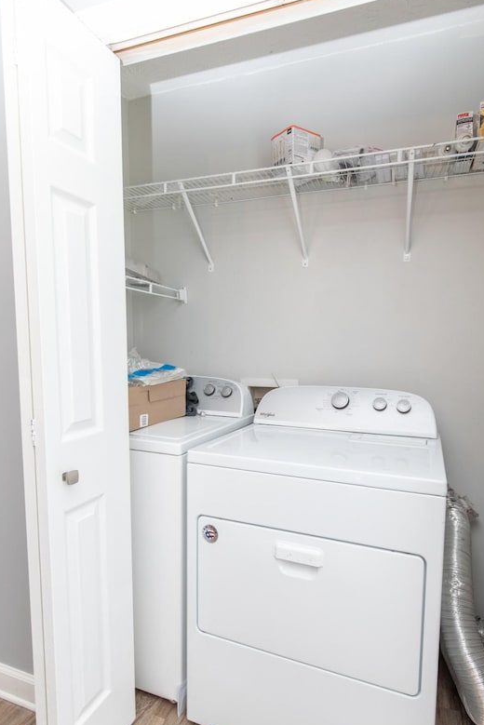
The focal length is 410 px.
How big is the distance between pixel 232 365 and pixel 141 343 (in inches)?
22.9

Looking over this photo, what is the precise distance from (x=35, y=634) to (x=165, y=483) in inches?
20.0

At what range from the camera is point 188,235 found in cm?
220

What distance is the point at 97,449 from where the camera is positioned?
3.89 feet

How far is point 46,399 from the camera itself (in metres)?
1.02

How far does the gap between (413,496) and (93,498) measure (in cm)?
87

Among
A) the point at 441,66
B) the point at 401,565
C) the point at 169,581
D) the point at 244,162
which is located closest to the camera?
the point at 401,565

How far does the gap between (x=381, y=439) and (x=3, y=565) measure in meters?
1.41

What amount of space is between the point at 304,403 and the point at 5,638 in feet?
4.59

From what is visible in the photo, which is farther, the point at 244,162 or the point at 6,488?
the point at 244,162

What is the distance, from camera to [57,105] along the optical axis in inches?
41.6

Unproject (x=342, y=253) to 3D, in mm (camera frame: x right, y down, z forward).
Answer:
(456, -488, 1877)

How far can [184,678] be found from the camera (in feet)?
4.61

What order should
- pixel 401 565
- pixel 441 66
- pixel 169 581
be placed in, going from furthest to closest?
pixel 441 66, pixel 169 581, pixel 401 565

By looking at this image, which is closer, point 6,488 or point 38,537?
point 38,537

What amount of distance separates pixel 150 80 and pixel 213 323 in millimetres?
1238

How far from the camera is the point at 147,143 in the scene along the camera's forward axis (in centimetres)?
230

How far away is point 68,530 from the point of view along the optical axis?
43.3 inches

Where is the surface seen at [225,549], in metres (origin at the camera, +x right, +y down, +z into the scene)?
(-0.05, 0.58, 1.26)

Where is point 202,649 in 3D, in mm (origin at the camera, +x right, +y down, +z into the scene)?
(-127, 935, 1314)

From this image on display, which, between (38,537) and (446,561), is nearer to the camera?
(38,537)

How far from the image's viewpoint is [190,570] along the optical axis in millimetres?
1325

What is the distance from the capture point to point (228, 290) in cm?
213
